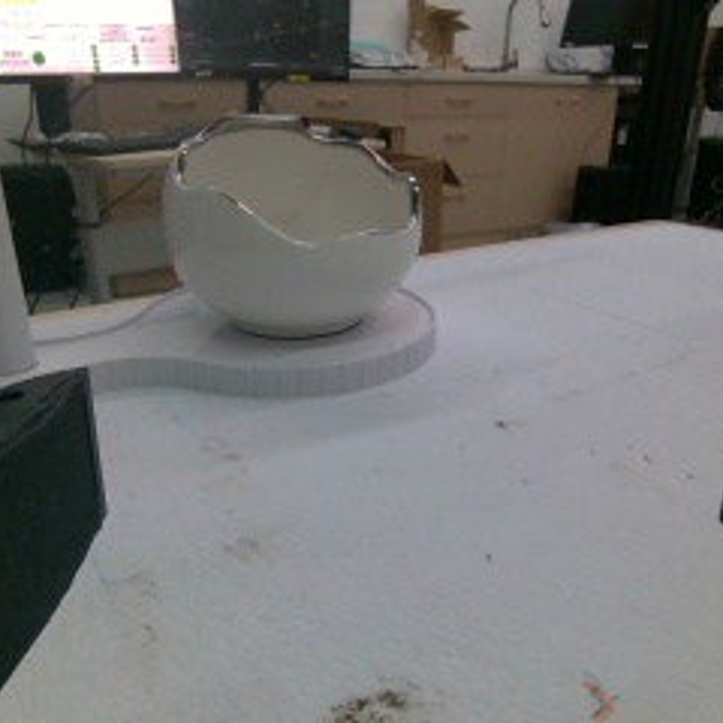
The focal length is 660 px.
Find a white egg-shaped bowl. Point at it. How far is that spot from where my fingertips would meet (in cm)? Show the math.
Where the fingertips would meet: pixel (402, 404), depth ≈ 11.4 cm
White egg-shaped bowl: pixel (290, 209), depth ≈ 38.3 cm
Ahead = object depth − fingertip depth = 38.3 − 11.4 = 26.9 cm
Right of the fingertips ≈ -4.3 cm
Down from the fingertips ≈ -9.7 cm
Straight-line distance = √(ahead² + right² + down²) = √(26.9² + (-4.3)² + (-9.7)²) = 28.9 cm
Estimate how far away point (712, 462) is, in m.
0.255
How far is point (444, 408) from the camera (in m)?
0.297
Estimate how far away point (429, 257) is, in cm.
55.5
